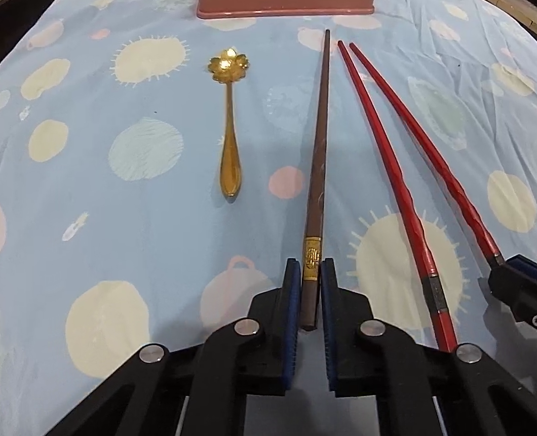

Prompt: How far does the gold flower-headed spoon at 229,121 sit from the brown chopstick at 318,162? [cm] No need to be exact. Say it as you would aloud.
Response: Six centimetres.

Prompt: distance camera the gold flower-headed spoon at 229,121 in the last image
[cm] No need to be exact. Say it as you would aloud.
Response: Eighteen centimetres.

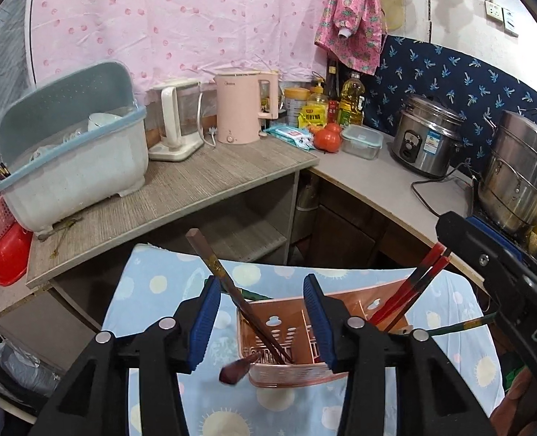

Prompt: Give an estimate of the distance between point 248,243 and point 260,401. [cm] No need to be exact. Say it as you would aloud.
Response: Sixty-four centimetres.

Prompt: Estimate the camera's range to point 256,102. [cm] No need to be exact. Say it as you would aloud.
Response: Sixty-two centimetres.

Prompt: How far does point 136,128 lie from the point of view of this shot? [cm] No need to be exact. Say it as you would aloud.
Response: Thirty-nine centimetres.

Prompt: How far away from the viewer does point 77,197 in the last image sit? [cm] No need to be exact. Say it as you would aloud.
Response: Thirty-five centimetres.

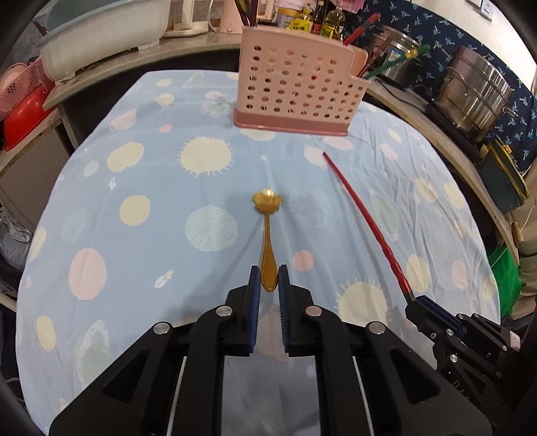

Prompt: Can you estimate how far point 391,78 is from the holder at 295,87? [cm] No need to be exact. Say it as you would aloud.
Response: Seventy-four centimetres.

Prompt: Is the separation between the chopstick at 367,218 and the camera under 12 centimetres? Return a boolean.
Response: False

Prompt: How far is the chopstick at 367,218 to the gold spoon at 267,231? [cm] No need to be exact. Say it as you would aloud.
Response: Twelve centimetres.

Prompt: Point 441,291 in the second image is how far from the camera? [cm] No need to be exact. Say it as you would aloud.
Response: Thirty-three centimetres.

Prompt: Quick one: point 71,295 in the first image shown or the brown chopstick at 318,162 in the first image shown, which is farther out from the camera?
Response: The brown chopstick at 318,162 in the first image shown.

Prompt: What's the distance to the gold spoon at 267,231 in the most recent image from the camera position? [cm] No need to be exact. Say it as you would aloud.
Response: Nineteen centimetres.

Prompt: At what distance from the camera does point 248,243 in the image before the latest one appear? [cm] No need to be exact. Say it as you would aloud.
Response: Eighty-four centimetres.

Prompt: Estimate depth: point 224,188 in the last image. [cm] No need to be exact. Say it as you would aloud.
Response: Twenty-one centimetres.

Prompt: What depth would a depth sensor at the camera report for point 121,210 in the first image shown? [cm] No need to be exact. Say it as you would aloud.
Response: Fifteen centimetres.

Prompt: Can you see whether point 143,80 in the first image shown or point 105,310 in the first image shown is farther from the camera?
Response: Point 143,80 in the first image shown.

